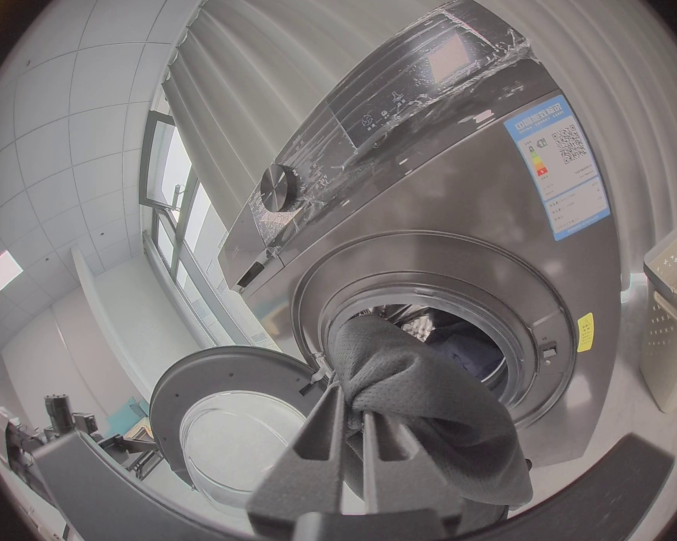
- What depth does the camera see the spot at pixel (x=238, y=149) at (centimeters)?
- 89.8 centimeters
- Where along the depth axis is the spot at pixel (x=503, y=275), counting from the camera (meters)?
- 0.159 meters
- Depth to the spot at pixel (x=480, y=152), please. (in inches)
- 4.9 inches
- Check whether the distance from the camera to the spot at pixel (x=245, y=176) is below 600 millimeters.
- No
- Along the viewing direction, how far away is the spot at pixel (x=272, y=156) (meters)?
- 0.819 meters
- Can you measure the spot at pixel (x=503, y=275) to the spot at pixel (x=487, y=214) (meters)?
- 0.064 meters
